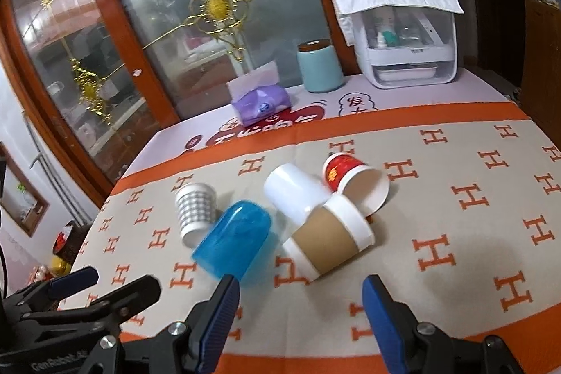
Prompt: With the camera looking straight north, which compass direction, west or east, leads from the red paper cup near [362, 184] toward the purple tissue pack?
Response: West

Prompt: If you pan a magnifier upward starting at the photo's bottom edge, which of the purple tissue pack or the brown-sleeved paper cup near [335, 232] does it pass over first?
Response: The brown-sleeved paper cup

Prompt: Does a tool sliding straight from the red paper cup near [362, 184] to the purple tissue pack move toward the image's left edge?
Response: Yes

